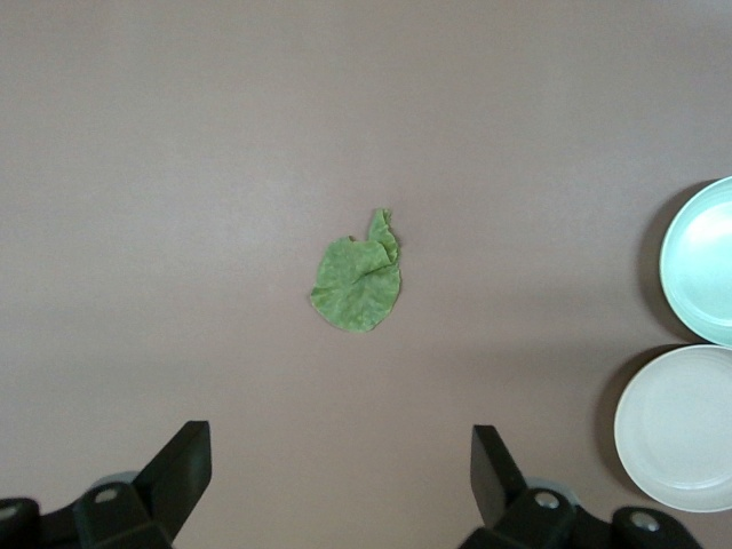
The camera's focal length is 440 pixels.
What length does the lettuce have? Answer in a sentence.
The real-world length of the lettuce comes to approximately 151 mm.

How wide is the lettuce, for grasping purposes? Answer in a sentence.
A grasp on the lettuce requires a jaw opening of about 99 mm.

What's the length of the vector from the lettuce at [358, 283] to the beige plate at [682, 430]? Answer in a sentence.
The vector from the lettuce to the beige plate at [682, 430] has a length of 424 mm.

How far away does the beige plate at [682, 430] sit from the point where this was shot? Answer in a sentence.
The beige plate at [682, 430] lies at roughly 523 mm from the camera.

